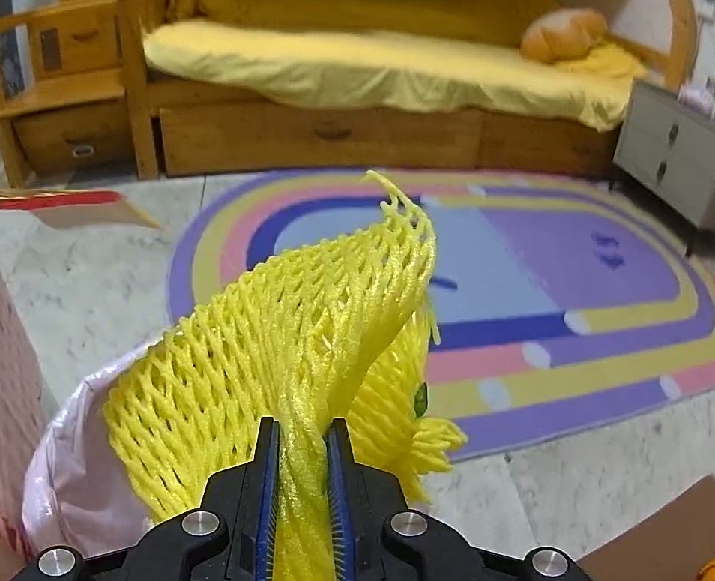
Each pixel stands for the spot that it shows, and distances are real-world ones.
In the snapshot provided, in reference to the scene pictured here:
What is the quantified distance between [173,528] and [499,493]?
59.8 centimetres

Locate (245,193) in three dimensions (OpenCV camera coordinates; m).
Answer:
(-0.286, -0.256, 1.158)

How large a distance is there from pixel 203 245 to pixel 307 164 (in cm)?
46.0

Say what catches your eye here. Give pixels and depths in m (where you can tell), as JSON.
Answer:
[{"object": "yellow foam fruit net", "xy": [291, 365]}, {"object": "pink-lined bag", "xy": [67, 455], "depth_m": 0.266}]

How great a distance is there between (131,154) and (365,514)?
1442mm

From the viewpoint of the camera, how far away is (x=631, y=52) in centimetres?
158.2

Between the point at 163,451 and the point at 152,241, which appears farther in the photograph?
the point at 152,241

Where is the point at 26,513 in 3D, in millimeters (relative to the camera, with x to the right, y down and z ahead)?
(-205, 140, 210)

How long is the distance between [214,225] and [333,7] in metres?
1.46

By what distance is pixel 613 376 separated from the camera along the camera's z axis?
761 mm

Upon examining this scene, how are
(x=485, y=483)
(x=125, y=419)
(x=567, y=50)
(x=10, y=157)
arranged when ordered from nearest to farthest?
(x=125, y=419) < (x=485, y=483) < (x=10, y=157) < (x=567, y=50)

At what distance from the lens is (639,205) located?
4.694 feet

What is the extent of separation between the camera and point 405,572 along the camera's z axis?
0.07 m

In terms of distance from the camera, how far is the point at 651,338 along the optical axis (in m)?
0.86

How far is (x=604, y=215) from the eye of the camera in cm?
130.2

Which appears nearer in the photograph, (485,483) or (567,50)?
(485,483)

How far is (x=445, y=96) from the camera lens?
1220mm

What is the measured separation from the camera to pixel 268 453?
9.8 cm
